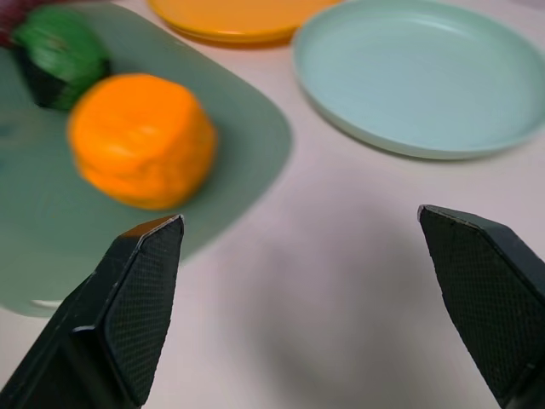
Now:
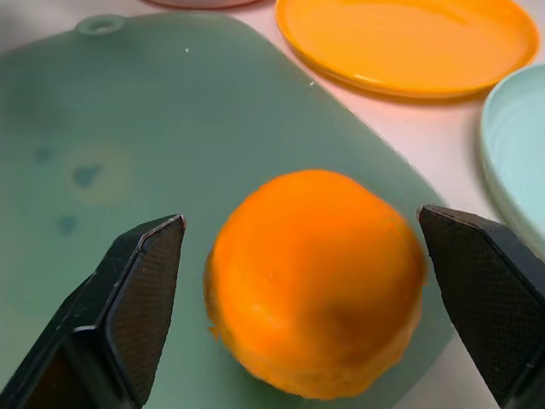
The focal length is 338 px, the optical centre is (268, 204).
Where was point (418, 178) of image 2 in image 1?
[256, 93]
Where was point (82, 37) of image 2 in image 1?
out of view
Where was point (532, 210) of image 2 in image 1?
[329, 99]
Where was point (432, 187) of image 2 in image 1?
[266, 98]
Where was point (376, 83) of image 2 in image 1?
[224, 34]
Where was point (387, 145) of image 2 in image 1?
[236, 76]
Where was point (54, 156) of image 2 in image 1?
out of view
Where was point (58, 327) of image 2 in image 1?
on the gripper
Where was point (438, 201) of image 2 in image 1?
[270, 105]
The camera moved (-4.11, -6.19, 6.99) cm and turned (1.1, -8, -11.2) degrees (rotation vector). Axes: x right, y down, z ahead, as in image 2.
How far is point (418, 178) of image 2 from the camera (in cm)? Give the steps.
Same point in image 1: (256, 93)
Lens distortion: small
Without the rotation = (256, 93) rotated by (-1.1, 8, 11.2) degrees = (324, 104)
Disparity in x = 324 − 418 = -94 px
Pixels from centre = 324 − 268 = 56 px
Depth = (focal length × move right − pixels from centre × move ahead) ÷ disparity = (338 × (-4.11) − 56 × 6.99) ÷ (-94) = (-1389.18 − 391.44) ÷ (-94) = -1780.62 ÷ (-94) = 18.9 cm
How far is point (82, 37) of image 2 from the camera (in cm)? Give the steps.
Same point in image 1: out of view, so can't triangulate
Depth ≈ 26.8 cm
